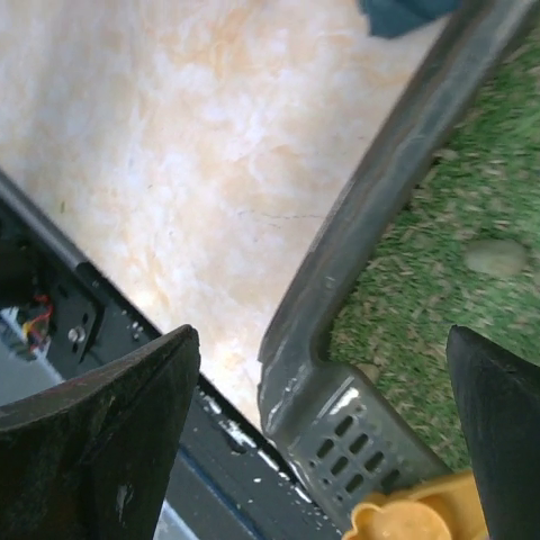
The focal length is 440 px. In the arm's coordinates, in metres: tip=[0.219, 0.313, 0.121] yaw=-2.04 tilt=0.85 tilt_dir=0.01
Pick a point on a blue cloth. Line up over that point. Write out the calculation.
Blue cloth: at (393, 17)
Where the gripper would land: (405, 293)
Gap right in the picture ≈ -0.013 m
Gap up in the picture ≈ 0.138 m
Picture right, in the arm's axes = (cos(yaw), sin(yaw)) = (cos(-2.04), sin(-2.04)) = (-0.452, -0.892)
Picture up, in the arm's axes = (-sin(yaw), cos(yaw)) = (0.892, -0.452)
Move = gap right · picture right + gap up · picture up = -0.013 · (-0.452, -0.892) + 0.138 · (0.892, -0.452) = (0.129, -0.051) m
New position = tip + move = (0.219, 0.313) + (0.129, -0.051) = (0.348, 0.262) m
Length of the move = √(0.129² + (-0.051)²) = 0.139 m
Lined up to begin with (within 0.02 m)? 0.139 ≥ 0.02, so no
